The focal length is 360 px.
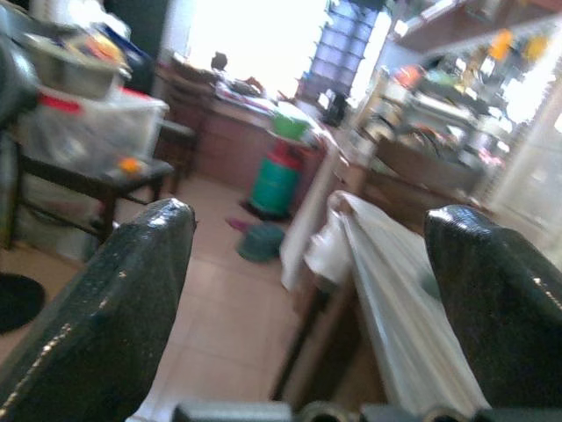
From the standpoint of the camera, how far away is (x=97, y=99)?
3.585 ft

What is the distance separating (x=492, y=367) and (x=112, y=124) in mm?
1205

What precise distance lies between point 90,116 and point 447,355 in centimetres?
108.1

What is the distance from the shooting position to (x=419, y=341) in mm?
312

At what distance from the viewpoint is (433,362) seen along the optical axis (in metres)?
0.29

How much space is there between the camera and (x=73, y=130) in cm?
106.0

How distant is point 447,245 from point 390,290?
31.2 centimetres

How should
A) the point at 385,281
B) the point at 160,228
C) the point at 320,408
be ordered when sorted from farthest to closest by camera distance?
the point at 385,281
the point at 160,228
the point at 320,408

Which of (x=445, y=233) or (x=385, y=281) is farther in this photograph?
(x=385, y=281)

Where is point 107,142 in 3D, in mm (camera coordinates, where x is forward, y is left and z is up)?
(1119, 544, 197)

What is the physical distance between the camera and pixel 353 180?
1.31 m

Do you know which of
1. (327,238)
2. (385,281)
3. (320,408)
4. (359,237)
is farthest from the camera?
(327,238)

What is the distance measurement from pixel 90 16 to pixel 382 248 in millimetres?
1519

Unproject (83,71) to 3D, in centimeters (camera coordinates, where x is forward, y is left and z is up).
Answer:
(103.4, 57.2, 38.8)

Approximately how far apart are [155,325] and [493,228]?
0.08 meters

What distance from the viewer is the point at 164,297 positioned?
0.254 feet

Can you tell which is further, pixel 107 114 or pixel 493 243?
pixel 107 114

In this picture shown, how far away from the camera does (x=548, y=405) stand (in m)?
0.06

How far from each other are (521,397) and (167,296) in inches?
2.85

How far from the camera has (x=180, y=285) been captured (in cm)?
9.0

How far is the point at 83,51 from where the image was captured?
116.7 cm

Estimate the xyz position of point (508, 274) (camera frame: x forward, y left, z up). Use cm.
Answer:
(6.7, -4.3, -1.3)

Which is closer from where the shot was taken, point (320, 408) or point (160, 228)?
point (320, 408)
